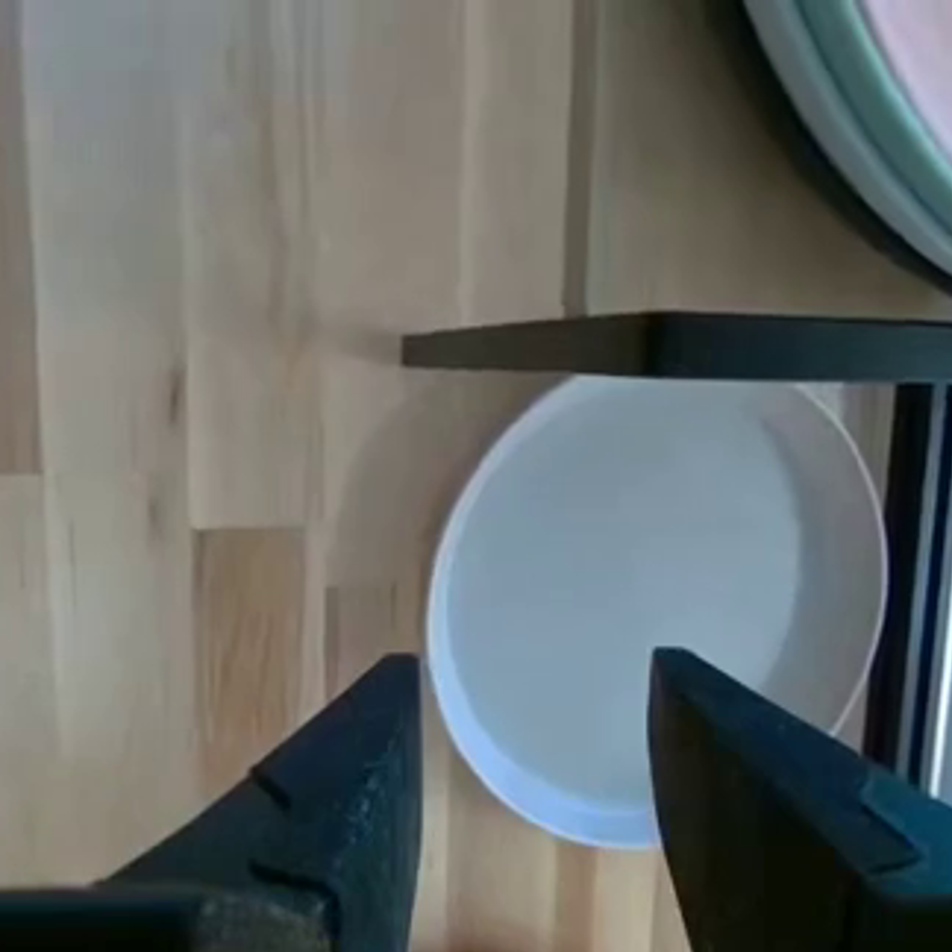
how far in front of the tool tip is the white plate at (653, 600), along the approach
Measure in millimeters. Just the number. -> 240
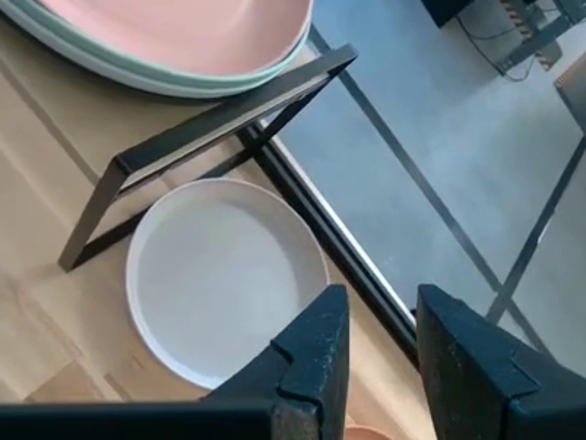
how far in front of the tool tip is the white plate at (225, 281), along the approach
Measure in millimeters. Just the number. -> 280
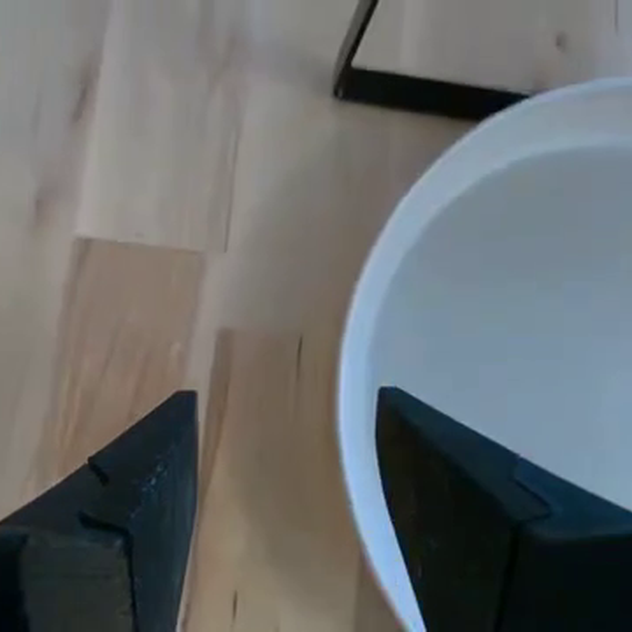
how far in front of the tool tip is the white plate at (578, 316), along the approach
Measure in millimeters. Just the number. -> 66
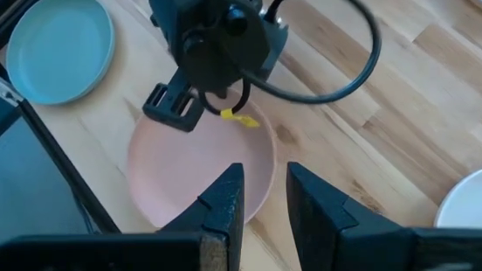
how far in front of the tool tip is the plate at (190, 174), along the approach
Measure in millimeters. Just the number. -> 238
